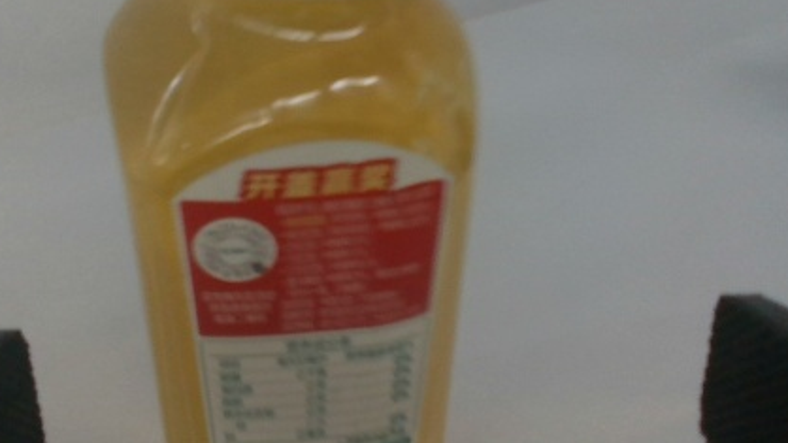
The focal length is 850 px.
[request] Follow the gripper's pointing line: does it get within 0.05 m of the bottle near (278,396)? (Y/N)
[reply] Y
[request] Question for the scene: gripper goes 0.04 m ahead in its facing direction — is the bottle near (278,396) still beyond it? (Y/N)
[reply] N
